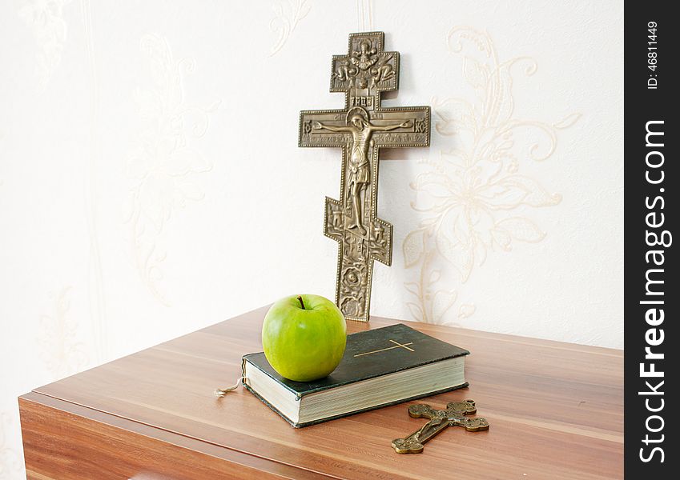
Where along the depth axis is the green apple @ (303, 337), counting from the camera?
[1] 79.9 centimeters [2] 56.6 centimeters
[1]
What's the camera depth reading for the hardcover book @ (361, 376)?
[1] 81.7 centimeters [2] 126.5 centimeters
[1]
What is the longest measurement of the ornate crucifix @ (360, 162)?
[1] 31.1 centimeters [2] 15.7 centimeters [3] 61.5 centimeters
[1]
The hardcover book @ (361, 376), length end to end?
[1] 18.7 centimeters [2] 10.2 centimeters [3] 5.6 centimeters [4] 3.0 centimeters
[1]
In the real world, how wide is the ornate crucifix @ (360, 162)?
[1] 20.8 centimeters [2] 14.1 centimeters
[2]
